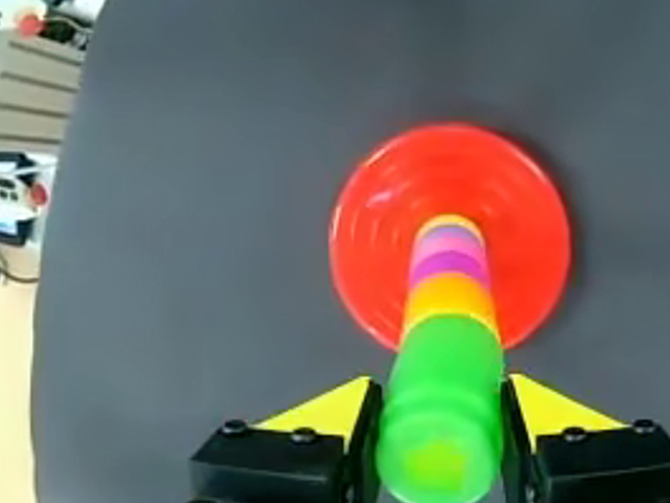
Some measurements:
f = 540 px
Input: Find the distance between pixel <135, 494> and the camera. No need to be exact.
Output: About 20 in
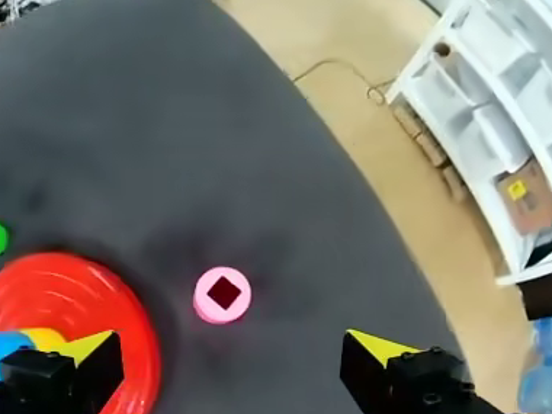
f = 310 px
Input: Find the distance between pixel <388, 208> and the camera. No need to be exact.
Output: About 46 in
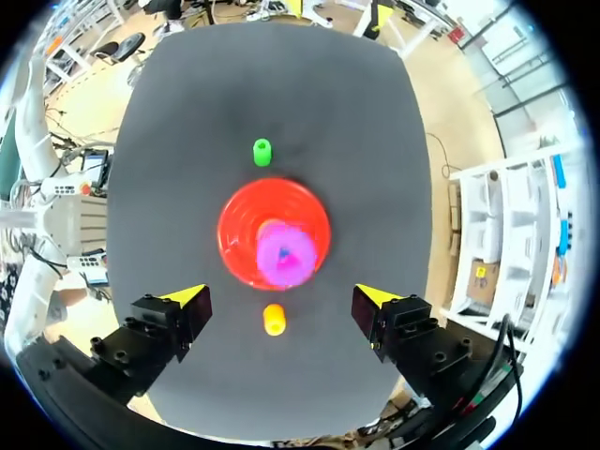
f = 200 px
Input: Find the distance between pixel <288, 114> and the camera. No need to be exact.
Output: About 12 in
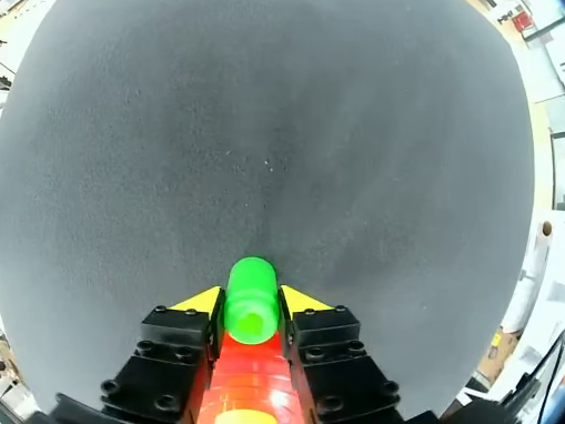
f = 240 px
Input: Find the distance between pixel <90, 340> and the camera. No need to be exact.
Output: About 5 in
